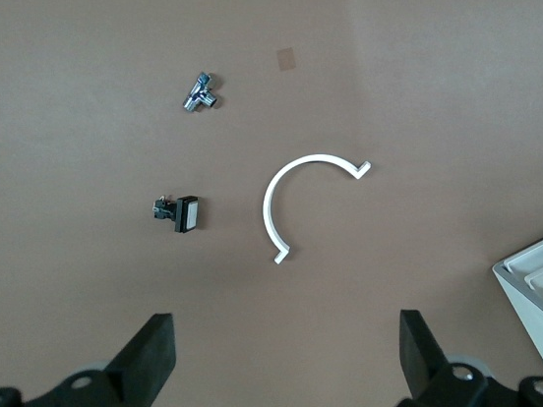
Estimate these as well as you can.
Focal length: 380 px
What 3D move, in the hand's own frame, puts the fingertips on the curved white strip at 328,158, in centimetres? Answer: It's 3.1 cm to the right, 5.2 cm up and 39.4 cm forward.
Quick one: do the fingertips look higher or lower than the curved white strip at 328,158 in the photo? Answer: The fingertips are lower in the photo.
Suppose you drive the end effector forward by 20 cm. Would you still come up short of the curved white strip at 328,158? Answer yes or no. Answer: Yes
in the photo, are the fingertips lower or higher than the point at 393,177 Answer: In the photo, the fingertips appear lower than the point at 393,177.
